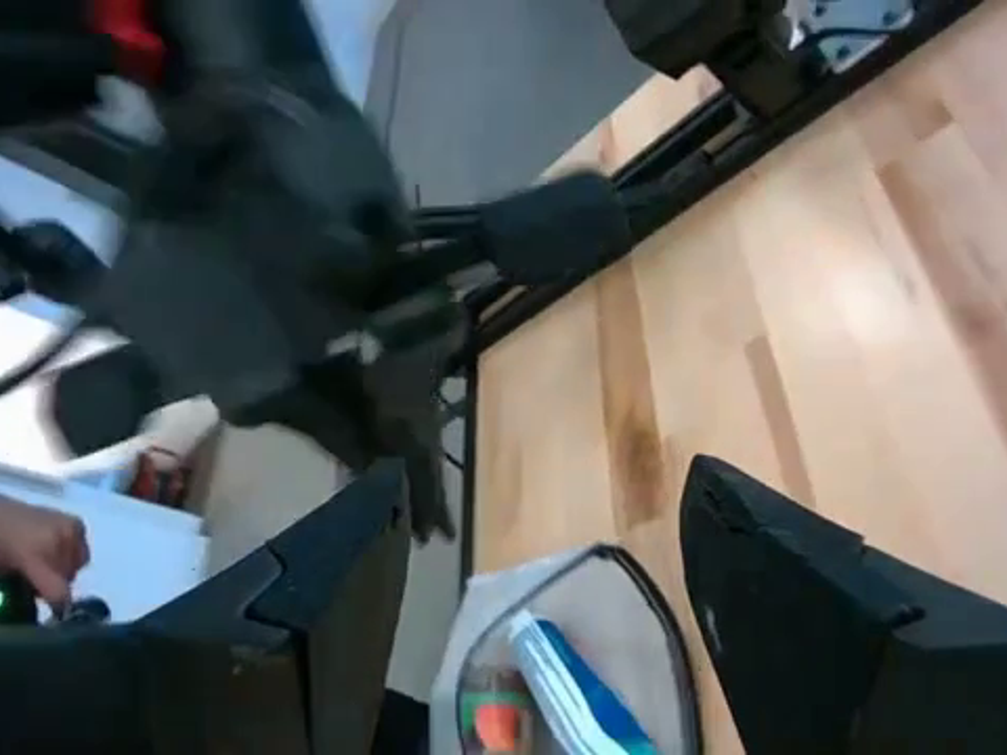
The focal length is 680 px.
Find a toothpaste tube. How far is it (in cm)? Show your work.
Position in the image: (592, 724)
Edges: (546, 718), (596, 676)
Span in the image = sqrt((596 - 546)^2 + (718 - 676)^2) = 65 px
True span ≈ 4.0 cm
Distance from the camera = focal length * true span / span in the image = 680 * 4.0 / 65 = 41.8 cm
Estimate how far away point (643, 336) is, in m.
0.526
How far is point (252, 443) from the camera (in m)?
3.660
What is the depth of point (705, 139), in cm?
53.9
